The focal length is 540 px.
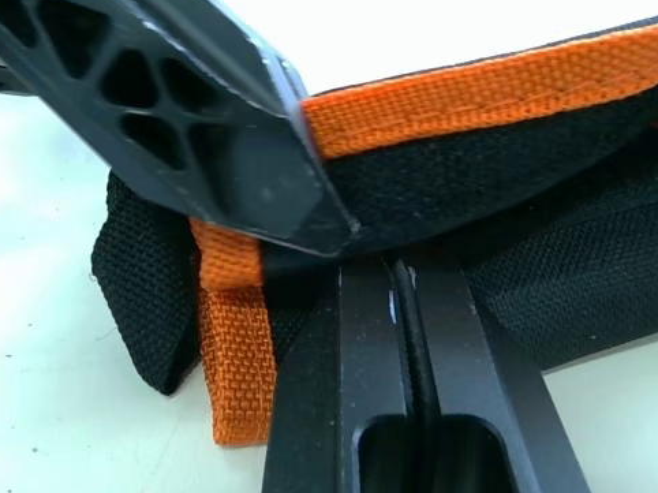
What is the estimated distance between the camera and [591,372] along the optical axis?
0.315 ft

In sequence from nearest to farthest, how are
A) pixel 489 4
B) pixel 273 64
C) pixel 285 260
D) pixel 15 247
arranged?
pixel 273 64
pixel 285 260
pixel 15 247
pixel 489 4

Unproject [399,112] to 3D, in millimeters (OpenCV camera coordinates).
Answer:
(10, -19, 75)

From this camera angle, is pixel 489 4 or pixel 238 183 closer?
pixel 238 183

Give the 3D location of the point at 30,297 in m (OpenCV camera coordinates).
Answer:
(-0.061, 0.010, 0.113)

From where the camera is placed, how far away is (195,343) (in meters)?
0.098

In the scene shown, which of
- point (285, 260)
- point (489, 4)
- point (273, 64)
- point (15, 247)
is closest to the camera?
point (273, 64)

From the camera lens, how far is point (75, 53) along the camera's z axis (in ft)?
0.230

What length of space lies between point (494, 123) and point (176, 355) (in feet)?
0.211

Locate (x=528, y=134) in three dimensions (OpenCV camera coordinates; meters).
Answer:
(0.030, -0.017, 0.079)

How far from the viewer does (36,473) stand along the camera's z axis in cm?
9.3

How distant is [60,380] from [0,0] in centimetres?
6.6

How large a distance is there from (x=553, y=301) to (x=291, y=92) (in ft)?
0.190

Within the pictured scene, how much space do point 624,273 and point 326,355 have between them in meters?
0.060

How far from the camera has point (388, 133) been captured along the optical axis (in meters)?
0.076

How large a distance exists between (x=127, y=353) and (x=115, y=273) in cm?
1.9

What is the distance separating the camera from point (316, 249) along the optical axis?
77 millimetres

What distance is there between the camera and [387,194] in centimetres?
8.0

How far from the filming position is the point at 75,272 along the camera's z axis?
0.116 meters

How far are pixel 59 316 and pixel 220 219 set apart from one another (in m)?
0.055

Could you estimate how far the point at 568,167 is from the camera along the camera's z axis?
8.5 centimetres

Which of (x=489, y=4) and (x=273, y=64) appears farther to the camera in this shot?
(x=489, y=4)

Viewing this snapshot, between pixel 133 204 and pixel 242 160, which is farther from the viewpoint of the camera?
pixel 133 204
